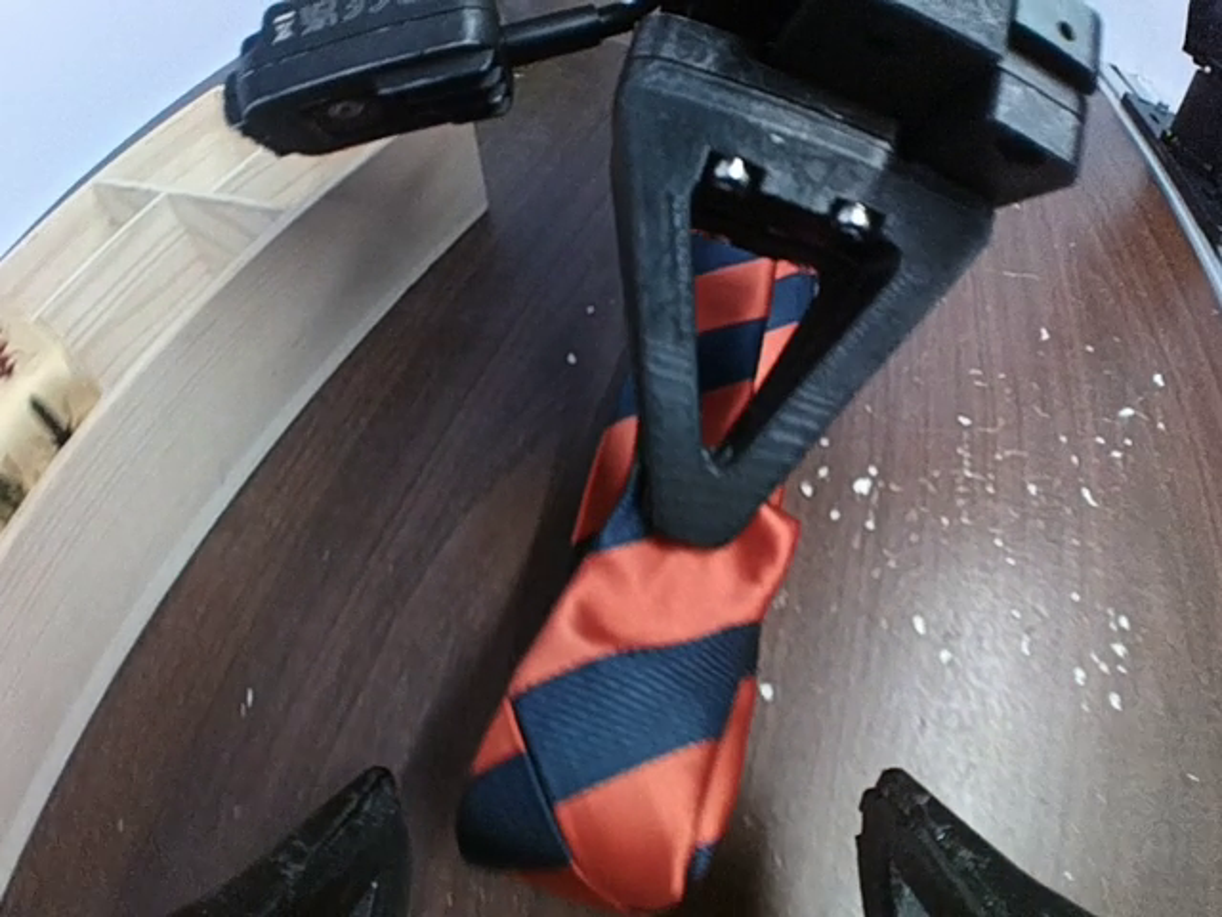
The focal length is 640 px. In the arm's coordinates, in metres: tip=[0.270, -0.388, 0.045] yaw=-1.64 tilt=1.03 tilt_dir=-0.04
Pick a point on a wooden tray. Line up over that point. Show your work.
Wooden tray: pixel (180, 253)
Spot straight below the gripper: (634, 811)
Gap right in the picture ~ -0.166 m
Gap up in the picture ~ 0.162 m
Picture right, in the arm's axes = (cos(yaw), sin(yaw)) = (cos(-1.64), sin(-1.64)) = (-0.069, -0.998)
Picture up, in the arm's axes = (-sin(yaw), cos(yaw)) = (0.998, -0.069)
Move = gap right * picture right + gap up * picture up = -0.166 * (-0.069, -0.998) + 0.162 * (0.998, -0.069) = (0.173, 0.154) m
Target = tip + move = (0.270, -0.388) + (0.173, 0.154) = (0.443, -0.234) m
Length of the move = sqrt(0.173**2 + 0.154**2) = 0.232 m
Lined up before the move (within 0.02 m)? 0.232 >= 0.02, so no
